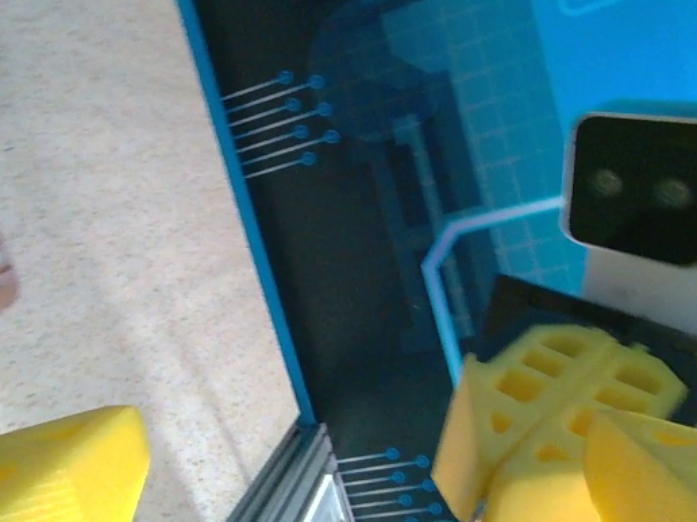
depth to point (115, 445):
85 mm
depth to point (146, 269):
473 mm
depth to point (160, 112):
550 mm
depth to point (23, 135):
376 mm
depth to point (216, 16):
696 mm
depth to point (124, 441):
88 mm
